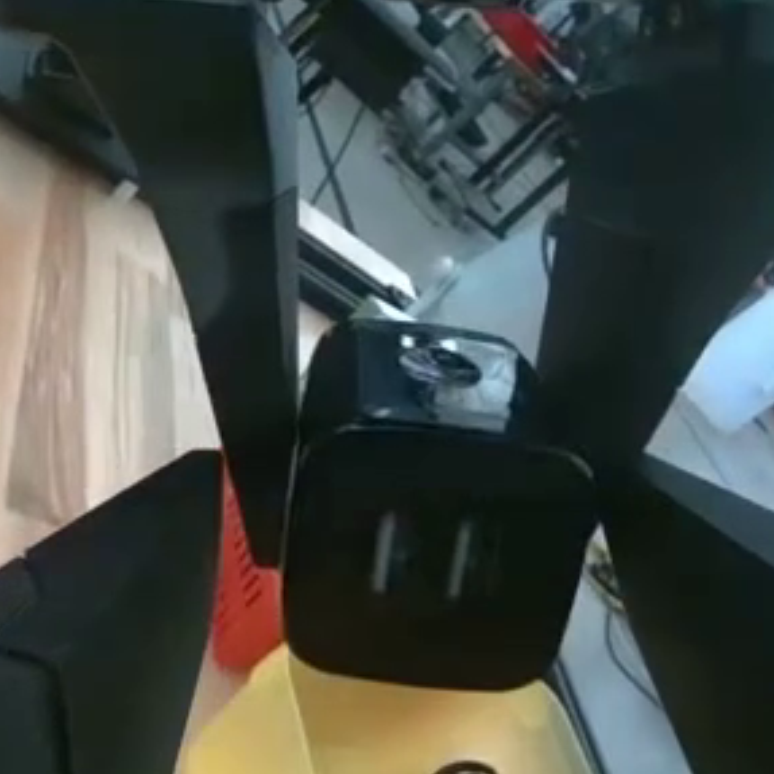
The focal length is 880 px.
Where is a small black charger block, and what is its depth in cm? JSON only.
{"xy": [443, 505], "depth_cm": 9.3}
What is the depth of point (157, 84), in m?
0.088
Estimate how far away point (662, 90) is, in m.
0.092
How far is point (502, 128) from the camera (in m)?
4.736
